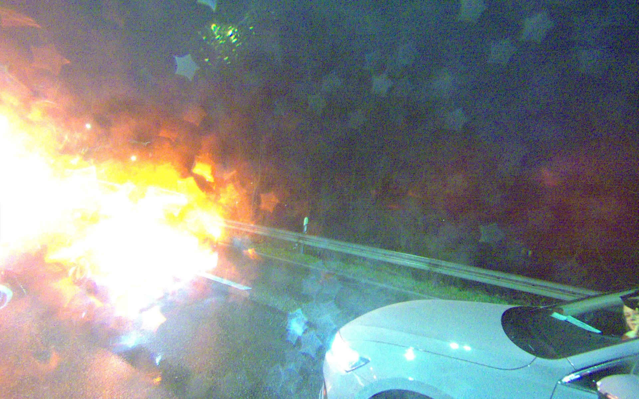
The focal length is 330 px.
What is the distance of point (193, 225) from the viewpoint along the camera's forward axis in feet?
16.0

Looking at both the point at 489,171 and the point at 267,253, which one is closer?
the point at 267,253

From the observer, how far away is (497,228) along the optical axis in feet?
81.1

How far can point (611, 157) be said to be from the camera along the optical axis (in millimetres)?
11973

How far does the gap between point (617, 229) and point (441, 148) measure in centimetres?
657

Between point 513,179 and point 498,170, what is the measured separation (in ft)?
3.78

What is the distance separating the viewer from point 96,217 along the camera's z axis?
4.42 metres

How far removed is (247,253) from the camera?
1035 cm

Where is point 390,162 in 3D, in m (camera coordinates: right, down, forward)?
(2.91, -1.86, 13.65)

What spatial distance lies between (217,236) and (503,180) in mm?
23941

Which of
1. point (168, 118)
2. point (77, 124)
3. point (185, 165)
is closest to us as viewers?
point (185, 165)

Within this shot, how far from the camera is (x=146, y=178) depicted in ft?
71.3

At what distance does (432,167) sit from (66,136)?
36014 millimetres

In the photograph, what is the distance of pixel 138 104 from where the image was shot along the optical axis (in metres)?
34.2

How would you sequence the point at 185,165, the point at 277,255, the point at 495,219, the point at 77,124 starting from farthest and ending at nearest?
the point at 77,124 > the point at 495,219 > the point at 185,165 > the point at 277,255

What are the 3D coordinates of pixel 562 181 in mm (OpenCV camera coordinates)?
(9753, -1069, 13274)

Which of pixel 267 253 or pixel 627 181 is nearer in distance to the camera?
pixel 267 253

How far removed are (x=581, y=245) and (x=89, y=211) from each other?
45.3 feet

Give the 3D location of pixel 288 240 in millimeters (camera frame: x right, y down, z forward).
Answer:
(-1032, 962, 10309)

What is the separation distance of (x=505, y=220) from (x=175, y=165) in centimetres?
2339

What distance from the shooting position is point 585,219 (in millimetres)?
11934

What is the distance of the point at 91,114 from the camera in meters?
40.6
